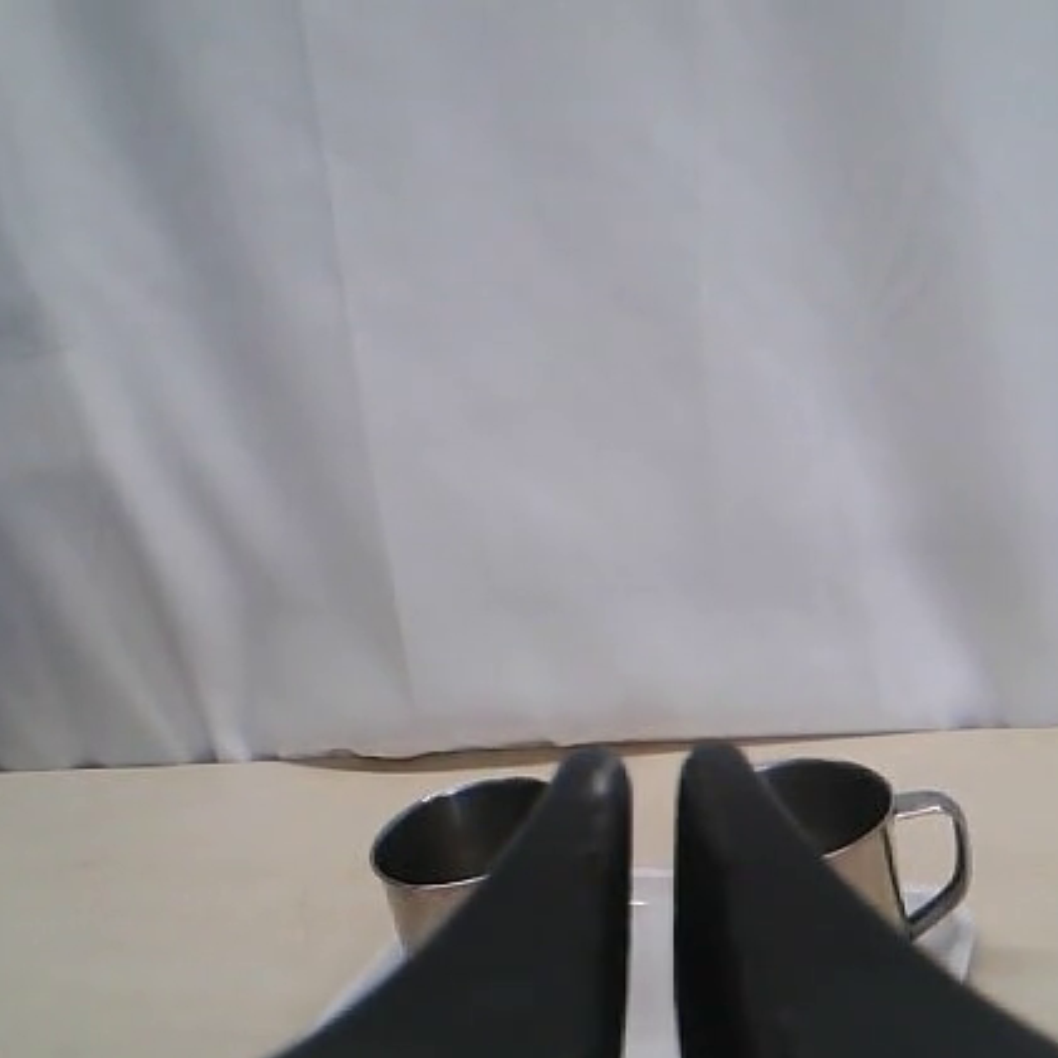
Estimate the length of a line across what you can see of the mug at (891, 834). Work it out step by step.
True size ≈ 7.9 cm
Edge pixels: (810, 759), (961, 898)
Apparent size = √((961 − 810)² + (898 − 759)²) = 205 px
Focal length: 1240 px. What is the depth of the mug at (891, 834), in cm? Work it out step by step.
Distance from the camera = focal length × true size ÷ apparent size = 1240 × 7.9 ÷ 205 = 47.8 cm
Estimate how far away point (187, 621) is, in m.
0.81
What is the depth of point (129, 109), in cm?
70.3
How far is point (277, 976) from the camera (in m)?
0.58
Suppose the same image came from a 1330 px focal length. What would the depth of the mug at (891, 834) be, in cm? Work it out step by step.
Distance from the camera = focal length × true size ÷ apparent size = 1330 × 7.9 ÷ 205 = 51.3 cm
